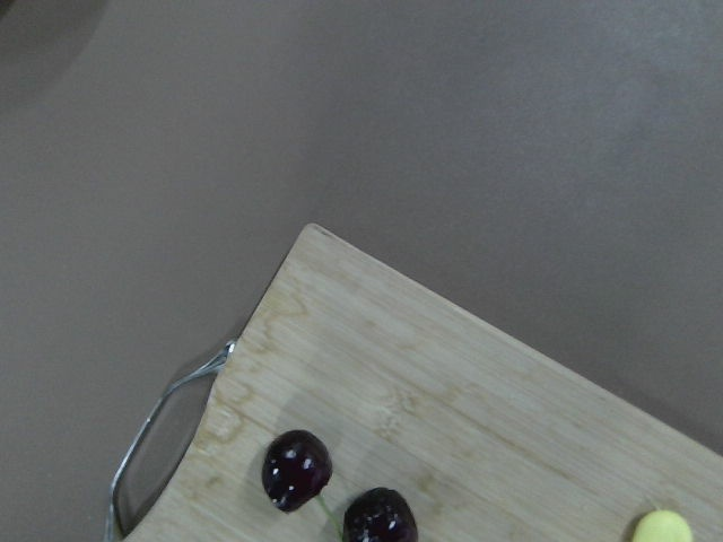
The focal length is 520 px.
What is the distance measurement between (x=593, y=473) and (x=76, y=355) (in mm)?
235

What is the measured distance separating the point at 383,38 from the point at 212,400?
181 millimetres

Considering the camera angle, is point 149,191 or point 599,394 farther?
point 149,191

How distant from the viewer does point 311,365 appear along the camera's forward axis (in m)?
0.221

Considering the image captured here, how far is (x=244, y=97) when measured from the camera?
0.809ft

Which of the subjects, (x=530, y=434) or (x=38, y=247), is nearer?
(x=530, y=434)

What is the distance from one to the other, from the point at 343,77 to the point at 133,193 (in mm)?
113

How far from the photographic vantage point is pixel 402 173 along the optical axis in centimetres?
24.1

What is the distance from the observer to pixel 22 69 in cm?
25.3

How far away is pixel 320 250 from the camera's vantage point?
0.735 feet

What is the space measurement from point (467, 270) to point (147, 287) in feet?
0.487

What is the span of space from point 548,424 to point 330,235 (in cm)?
12.0

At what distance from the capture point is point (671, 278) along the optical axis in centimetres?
23.3

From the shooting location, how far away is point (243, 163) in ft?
0.804

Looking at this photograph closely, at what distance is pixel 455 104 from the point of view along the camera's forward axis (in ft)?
0.793

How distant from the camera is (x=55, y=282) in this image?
0.247m

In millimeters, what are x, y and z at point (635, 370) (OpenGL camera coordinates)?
(121, -45, -232)

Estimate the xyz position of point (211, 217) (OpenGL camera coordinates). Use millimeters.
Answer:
(-71, 24, -245)

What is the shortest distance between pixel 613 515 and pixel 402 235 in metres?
0.146

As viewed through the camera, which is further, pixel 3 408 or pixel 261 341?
pixel 3 408

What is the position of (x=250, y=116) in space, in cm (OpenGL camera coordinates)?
(-5.3, 7.2, -24.6)
